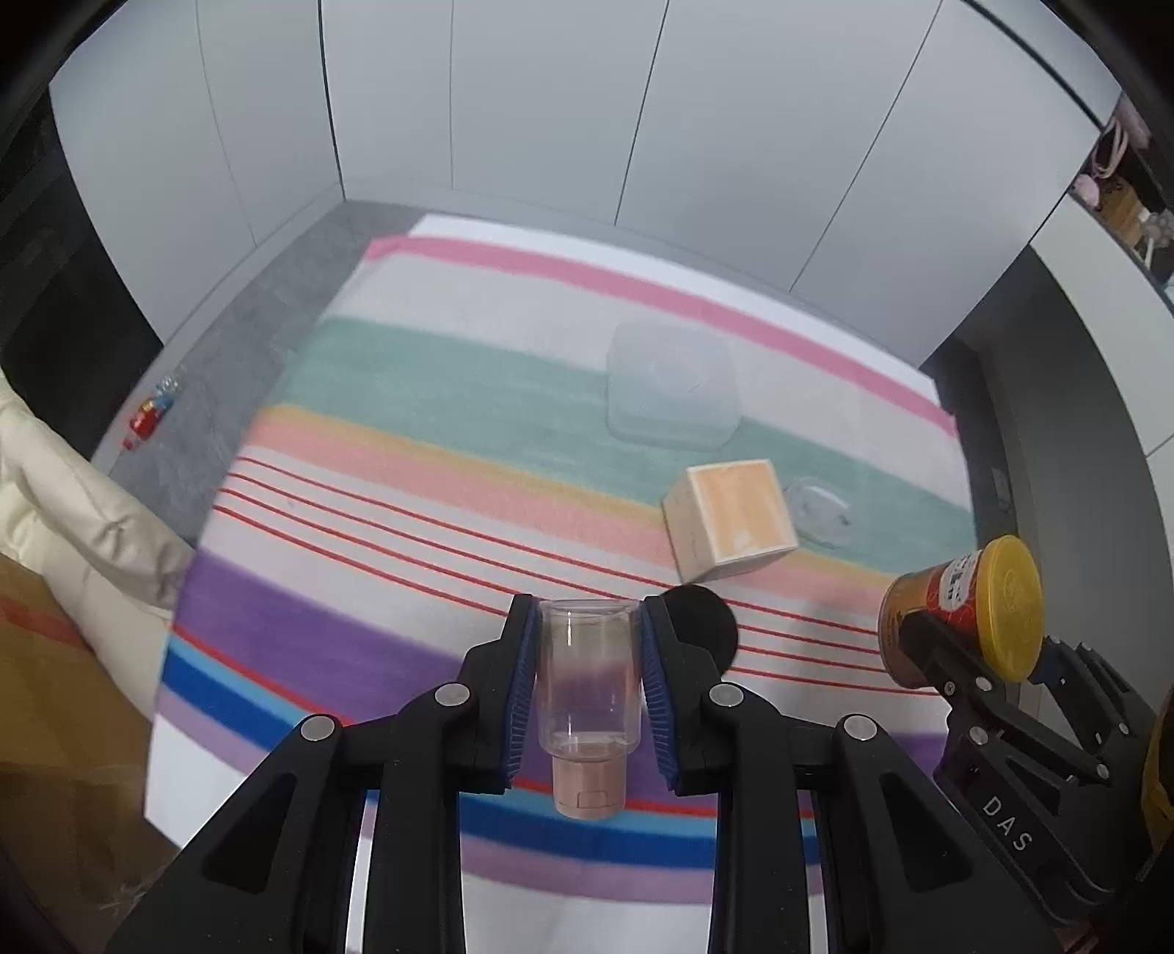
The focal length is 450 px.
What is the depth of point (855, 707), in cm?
21.7
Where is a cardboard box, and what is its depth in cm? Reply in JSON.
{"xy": [727, 518], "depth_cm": 20.7}
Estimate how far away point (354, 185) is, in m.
1.02
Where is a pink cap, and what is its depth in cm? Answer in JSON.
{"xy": [588, 789], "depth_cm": 10.0}
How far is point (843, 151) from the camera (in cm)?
59.7
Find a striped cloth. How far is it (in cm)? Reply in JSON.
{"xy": [434, 465], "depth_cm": 24.6}
